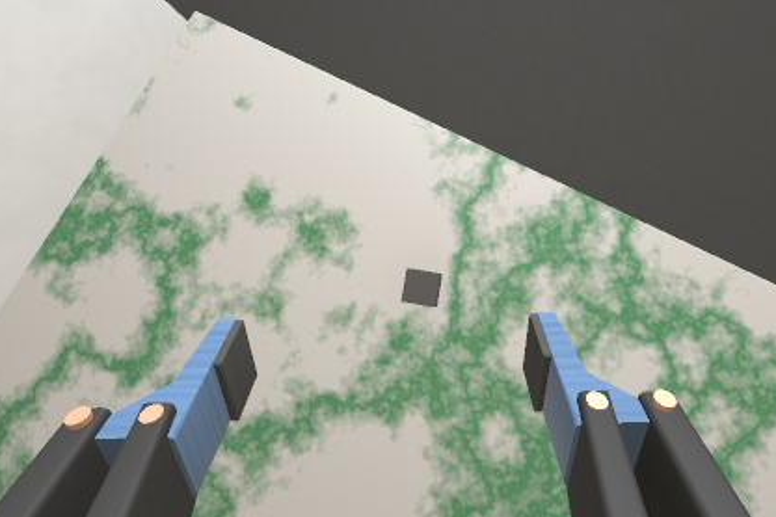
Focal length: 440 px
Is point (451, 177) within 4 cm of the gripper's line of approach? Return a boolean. False
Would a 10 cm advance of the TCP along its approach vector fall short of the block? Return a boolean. True
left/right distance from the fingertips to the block Right 0.8 cm
